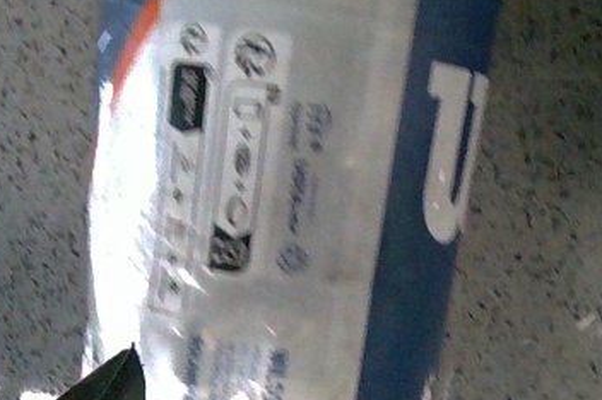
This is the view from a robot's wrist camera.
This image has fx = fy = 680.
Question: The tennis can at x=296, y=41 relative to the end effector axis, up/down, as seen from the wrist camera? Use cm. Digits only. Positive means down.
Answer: -4.3

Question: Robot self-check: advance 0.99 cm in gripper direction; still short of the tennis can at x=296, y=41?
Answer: Yes.

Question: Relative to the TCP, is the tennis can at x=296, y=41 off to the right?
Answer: No.

